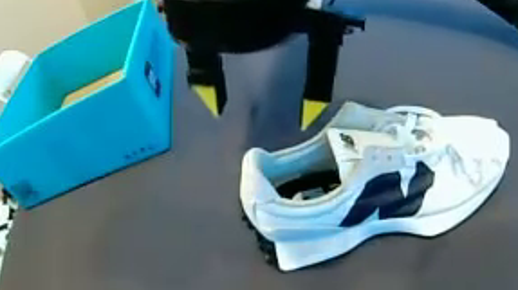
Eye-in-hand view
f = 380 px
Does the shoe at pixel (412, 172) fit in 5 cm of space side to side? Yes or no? No
